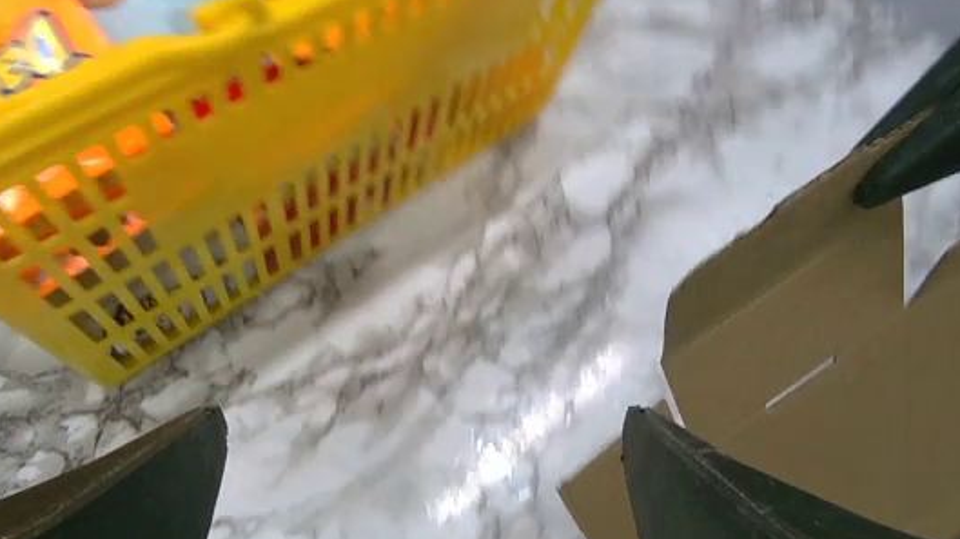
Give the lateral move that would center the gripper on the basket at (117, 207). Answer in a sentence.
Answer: The off-center distance of the basket at (117, 207) from the gripper centerline is 0.133 m to the left.
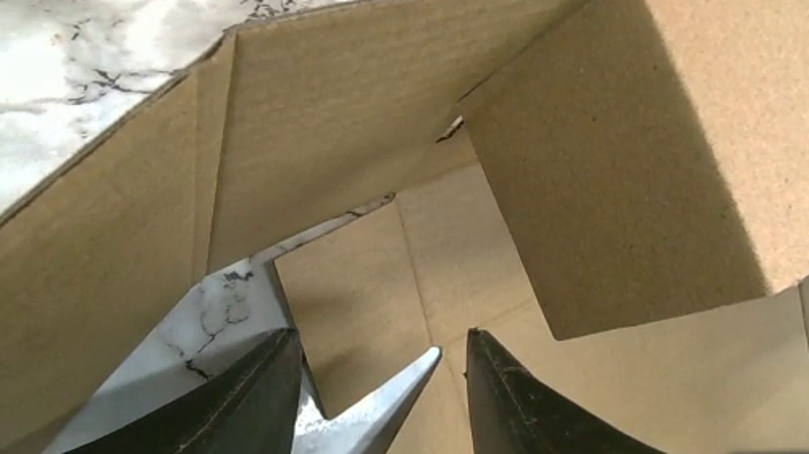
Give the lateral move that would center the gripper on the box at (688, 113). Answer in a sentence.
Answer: The off-center distance of the box at (688, 113) from the gripper centerline is 0.046 m to the right.
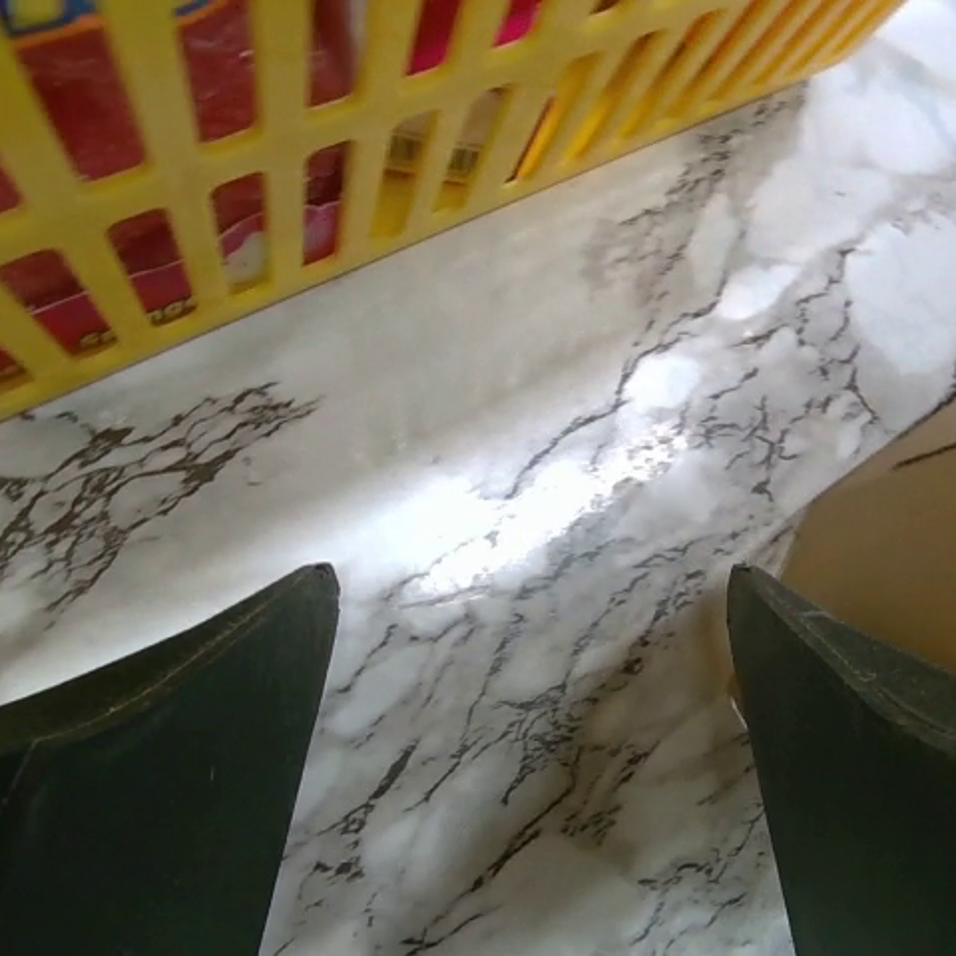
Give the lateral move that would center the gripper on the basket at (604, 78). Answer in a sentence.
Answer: The off-center distance of the basket at (604, 78) from the gripper centerline is 0.014 m to the right.
